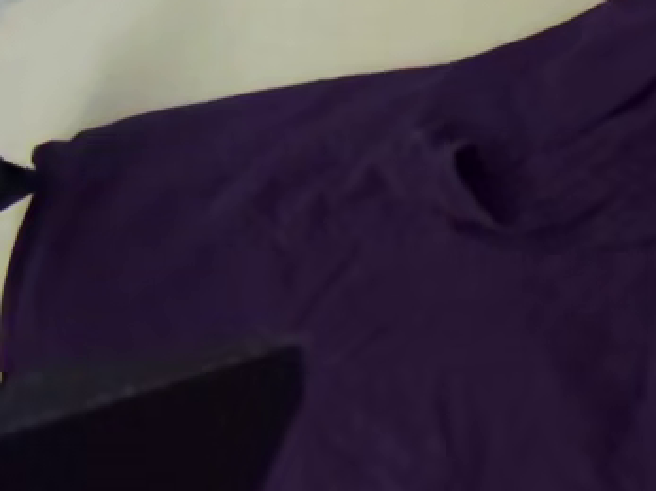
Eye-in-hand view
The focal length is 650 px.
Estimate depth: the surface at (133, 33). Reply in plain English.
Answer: From the viewpoint of this photo, the surface at (133, 33) is 0.513 m away.
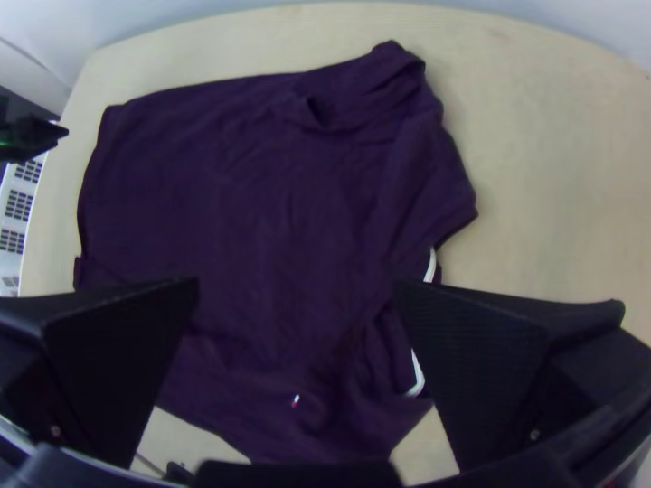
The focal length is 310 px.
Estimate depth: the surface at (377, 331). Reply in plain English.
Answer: From the viewpoint of this photo, the surface at (377, 331) is 0.287 m away.
